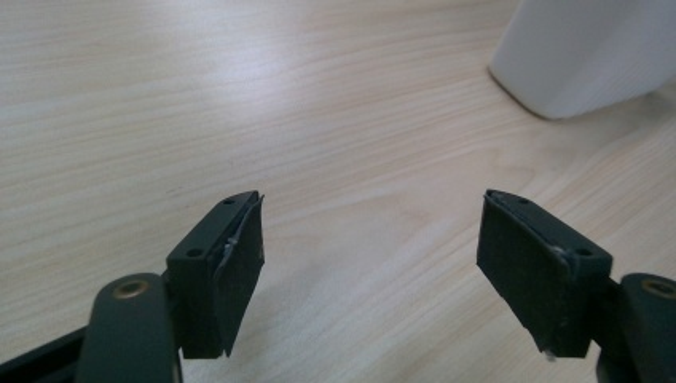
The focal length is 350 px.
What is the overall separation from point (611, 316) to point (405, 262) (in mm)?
92

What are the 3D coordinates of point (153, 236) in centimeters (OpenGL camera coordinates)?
(-7.5, -1.8, -14.0)

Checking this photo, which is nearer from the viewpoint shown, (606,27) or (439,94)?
(606,27)

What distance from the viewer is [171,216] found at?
0.146 m

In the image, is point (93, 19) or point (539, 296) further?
point (93, 19)

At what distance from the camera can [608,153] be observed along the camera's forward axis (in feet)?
0.725

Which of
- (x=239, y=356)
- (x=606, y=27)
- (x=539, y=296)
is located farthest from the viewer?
(x=606, y=27)

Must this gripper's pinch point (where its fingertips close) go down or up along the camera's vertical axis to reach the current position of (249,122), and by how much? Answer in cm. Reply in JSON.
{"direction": "up", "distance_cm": 4.4}

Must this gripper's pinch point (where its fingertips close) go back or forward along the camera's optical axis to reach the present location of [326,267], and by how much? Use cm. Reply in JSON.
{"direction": "forward", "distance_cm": 3.1}

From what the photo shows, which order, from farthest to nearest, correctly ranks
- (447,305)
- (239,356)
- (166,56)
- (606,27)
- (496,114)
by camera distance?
(496,114)
(166,56)
(606,27)
(447,305)
(239,356)

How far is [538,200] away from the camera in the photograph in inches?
7.34

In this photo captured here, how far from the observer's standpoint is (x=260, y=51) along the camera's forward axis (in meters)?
0.221

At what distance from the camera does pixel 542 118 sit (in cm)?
23.0

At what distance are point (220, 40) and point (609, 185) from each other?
0.255 m

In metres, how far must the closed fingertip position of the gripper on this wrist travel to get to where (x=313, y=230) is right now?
0.046

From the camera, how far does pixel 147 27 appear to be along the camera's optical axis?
0.712 ft

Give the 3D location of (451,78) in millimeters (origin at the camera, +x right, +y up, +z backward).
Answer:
(79, 78, -239)

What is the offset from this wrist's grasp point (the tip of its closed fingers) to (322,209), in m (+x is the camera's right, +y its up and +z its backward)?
(-0.017, -0.001, -0.047)

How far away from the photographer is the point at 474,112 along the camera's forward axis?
0.221 metres

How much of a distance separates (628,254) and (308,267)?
6.49 inches

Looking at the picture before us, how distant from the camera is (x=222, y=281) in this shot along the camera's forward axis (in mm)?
71

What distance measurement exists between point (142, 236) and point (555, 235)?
14.2cm

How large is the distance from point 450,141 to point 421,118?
0.87 inches

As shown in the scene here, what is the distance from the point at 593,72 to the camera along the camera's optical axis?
0.195 meters

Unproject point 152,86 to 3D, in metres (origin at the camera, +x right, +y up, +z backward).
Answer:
(-0.101, 0.057, -0.187)

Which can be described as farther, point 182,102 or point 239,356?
point 182,102

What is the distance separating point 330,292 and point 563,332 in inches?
3.37
